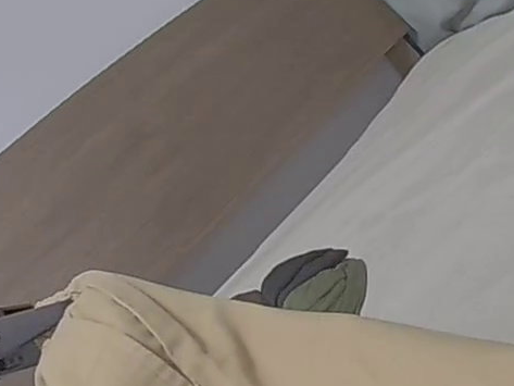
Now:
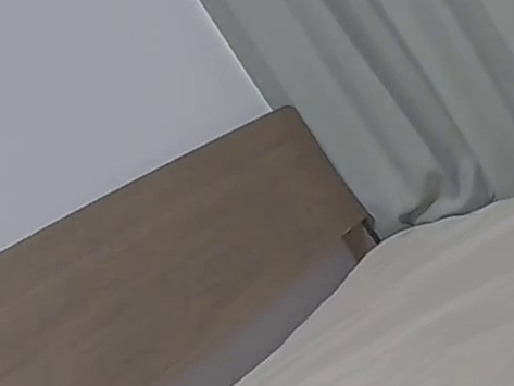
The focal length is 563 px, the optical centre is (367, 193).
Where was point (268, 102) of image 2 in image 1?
out of view
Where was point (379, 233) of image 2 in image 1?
[422, 45]
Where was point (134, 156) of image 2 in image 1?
[162, 3]
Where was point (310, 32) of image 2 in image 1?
out of view
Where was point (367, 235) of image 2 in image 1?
[410, 49]
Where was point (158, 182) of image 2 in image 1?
[190, 22]
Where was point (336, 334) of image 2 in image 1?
[391, 139]
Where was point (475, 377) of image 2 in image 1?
out of view
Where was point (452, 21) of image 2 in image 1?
out of view
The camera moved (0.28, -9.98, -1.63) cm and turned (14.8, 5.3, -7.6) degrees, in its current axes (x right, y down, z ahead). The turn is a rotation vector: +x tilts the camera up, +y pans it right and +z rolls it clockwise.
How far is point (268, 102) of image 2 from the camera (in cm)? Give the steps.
Match in image 1: out of view, so can't triangulate
Depth by eye ≈ 161.8 cm
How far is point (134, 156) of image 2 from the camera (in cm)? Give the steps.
Match in image 1: (162, 3)
Lens distortion: too large to triangulate
Depth by eye ≈ 132.4 cm
